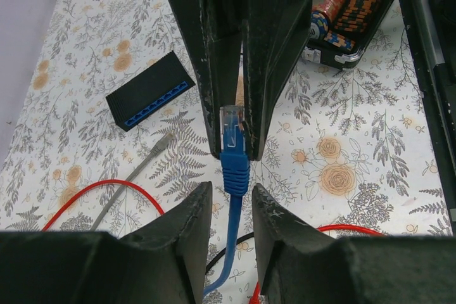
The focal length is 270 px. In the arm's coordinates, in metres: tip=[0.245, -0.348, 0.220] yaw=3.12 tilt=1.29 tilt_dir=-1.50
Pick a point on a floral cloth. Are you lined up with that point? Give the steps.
Floral cloth: pixel (346, 169)
Going straight down, the gripper lands at: (230, 189)
Error right in the picture ≈ 0.083 m
Error up in the picture ≈ 0.074 m
Picture right, in the arm's axes = (cos(yaw), sin(yaw)) = (cos(3.12), sin(3.12)) = (-1.000, 0.022)
Picture up, in the arm's axes = (-sin(yaw), cos(yaw)) = (-0.022, -1.000)
Move = error right * picture right + error up * picture up = 0.083 * (-1.000, 0.022) + 0.074 * (-0.022, -1.000) = (-0.085, -0.072) m
New position = tip + move = (0.245, -0.348) + (-0.085, -0.072) = (0.160, -0.420) m
Distance to move = sqrt((-0.085)^2 + (-0.072)^2) = 0.111 m
Lined up (within 0.02 m)? 0.111 >= 0.02, so no
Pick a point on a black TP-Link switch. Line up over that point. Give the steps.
Black TP-Link switch: pixel (163, 82)
Going straight down, the gripper lands at: (230, 189)
Error right in the picture ≈ -0.169 m
Error up in the picture ≈ 0.235 m
Picture right, in the arm's axes = (cos(yaw), sin(yaw)) = (cos(3.12), sin(3.12)) = (-1.000, 0.022)
Picture up, in the arm's axes = (-sin(yaw), cos(yaw)) = (-0.022, -1.000)
Move = error right * picture right + error up * picture up = -0.169 * (-1.000, 0.022) + 0.235 * (-0.022, -1.000) = (0.164, -0.239) m
New position = tip + move = (0.245, -0.348) + (0.164, -0.239) = (0.409, -0.587) m
Distance to move = sqrt(0.164^2 + (-0.239)^2) = 0.290 m
Lined up to begin with (within 0.02 m)? 0.290 >= 0.02, so no
